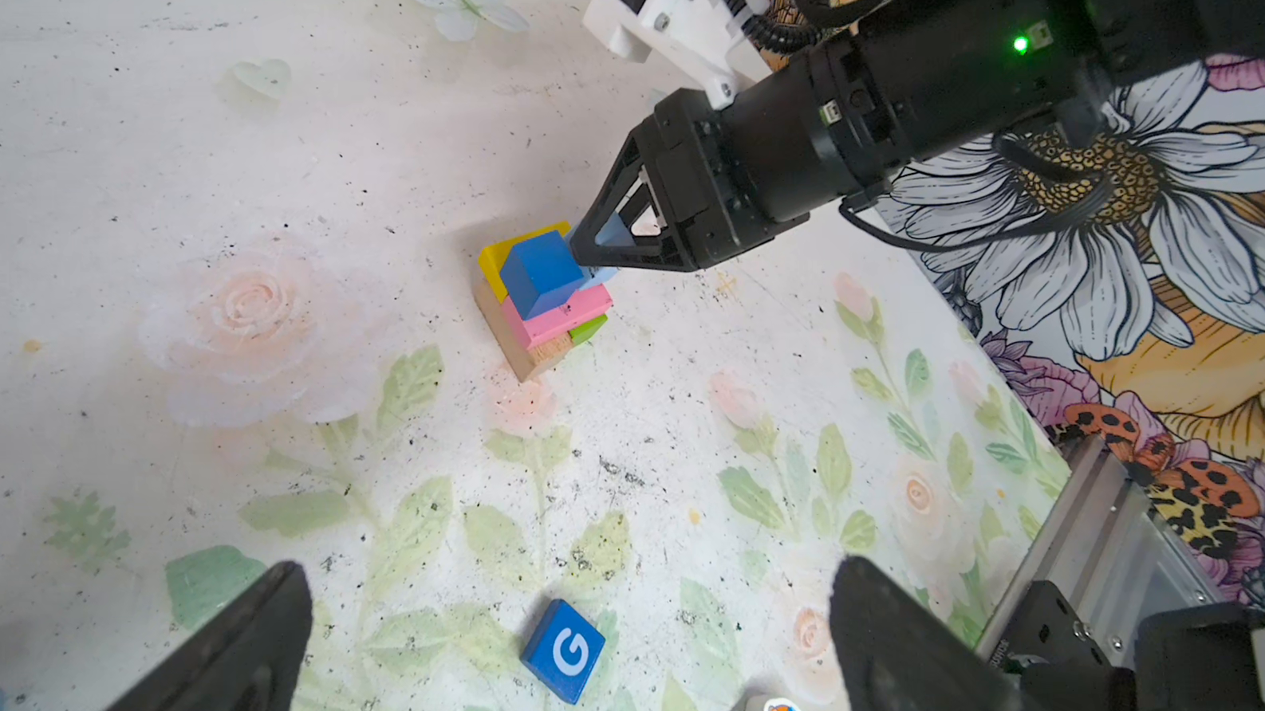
The scene depth at the dark blue cube at x=564, y=649 is 26 cm.
The estimated width of the dark blue cube at x=564, y=649 is 3 cm.
